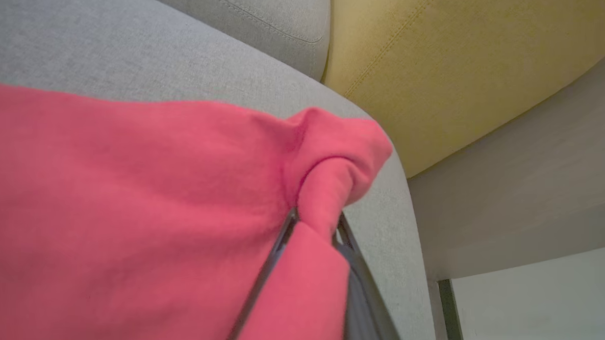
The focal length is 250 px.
depth to the spot at pixel (472, 43) = 334 millimetres
spatial distance the spot at pixel (556, 95) to the spot at pixel (524, 25) = 161 millimetres
the spot at pixel (551, 78) camera depth = 356 millimetres
the spot at pixel (532, 147) depth (from camera) = 401 millimetres
the spot at pixel (524, 25) or the spot at pixel (453, 84) in front = the spot at pixel (524, 25)
the spot at pixel (556, 95) observed depth = 383 millimetres
Euclidean distance the spot at pixel (453, 84) to the spot at pixel (490, 240) = 290 millimetres
the spot at pixel (490, 240) distance to camera = 433 millimetres
